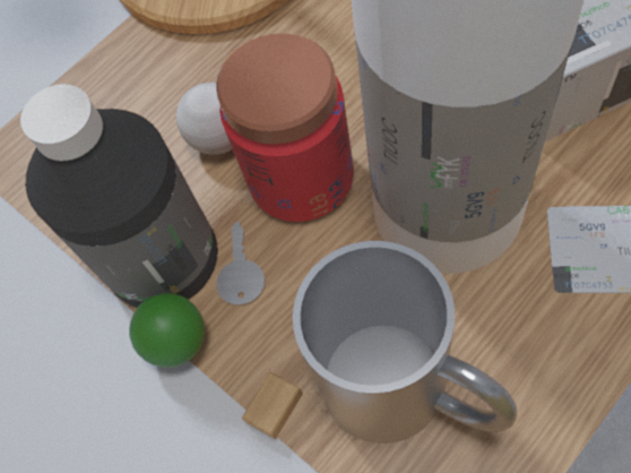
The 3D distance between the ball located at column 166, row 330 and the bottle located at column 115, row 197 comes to 8.0 cm.
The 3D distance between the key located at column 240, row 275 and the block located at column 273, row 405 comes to 8.4 cm.
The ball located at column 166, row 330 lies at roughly 38.0 cm from the camera.
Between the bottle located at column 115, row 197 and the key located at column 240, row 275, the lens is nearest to the bottle.
